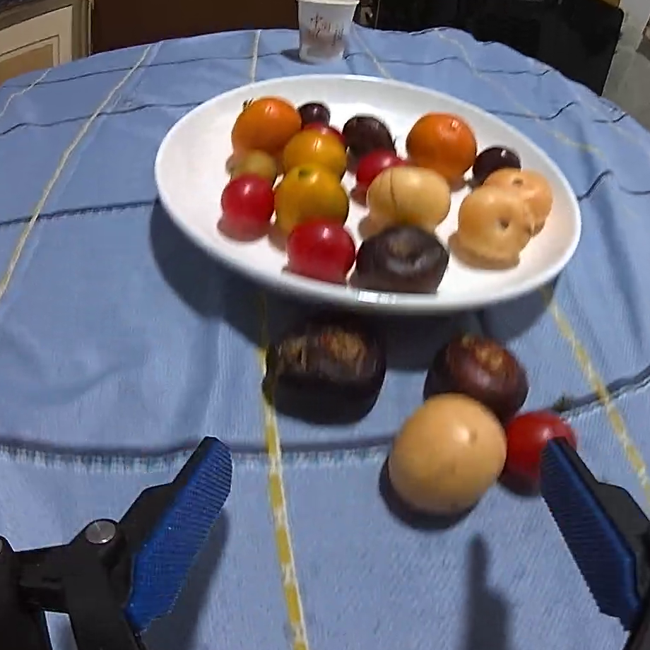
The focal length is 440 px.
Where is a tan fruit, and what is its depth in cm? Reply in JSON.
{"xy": [447, 453], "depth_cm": 13.3}
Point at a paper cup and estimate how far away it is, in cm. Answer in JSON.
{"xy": [325, 27], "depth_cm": 40.6}
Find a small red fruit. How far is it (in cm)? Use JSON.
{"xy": [532, 439], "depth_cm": 15.0}
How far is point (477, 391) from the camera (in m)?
0.16
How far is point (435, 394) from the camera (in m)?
0.17
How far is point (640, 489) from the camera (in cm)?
16.3
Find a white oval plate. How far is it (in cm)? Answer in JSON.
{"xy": [193, 160], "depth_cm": 22.7}
